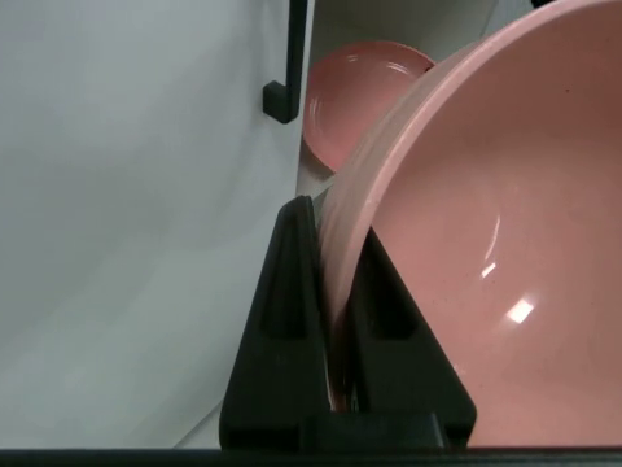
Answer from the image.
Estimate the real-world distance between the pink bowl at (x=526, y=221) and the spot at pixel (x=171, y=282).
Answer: 0.231 metres
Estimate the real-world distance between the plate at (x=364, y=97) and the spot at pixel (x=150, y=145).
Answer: 0.340 metres
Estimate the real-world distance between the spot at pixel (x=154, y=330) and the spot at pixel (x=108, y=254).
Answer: 0.107 metres
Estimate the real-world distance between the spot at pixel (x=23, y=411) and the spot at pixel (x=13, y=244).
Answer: 0.135 metres
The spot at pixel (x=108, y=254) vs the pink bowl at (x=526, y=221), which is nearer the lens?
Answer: The pink bowl at (x=526, y=221)
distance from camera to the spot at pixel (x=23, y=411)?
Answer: 0.251 metres
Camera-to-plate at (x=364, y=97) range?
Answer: 0.501 metres
